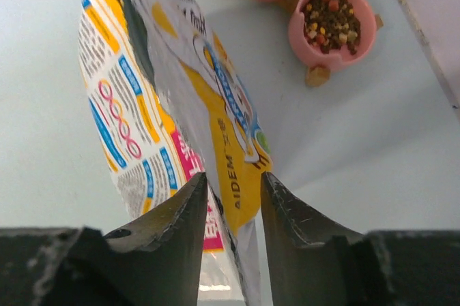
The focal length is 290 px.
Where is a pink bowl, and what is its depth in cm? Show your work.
Location: (338, 60)
Endpoints: (291, 47), (370, 7)
Apparent size = sqrt((370 - 291)^2 + (47 - 7)^2) = 89 px
True size ≈ 13.4 cm
Depth = focal length * true size / apparent size = 290 * 13.4 / 89 = 43.7 cm
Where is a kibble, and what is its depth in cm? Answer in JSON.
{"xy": [332, 30], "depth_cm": 44.2}
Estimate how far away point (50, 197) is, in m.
0.389
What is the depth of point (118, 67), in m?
0.233
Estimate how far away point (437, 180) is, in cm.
49.1
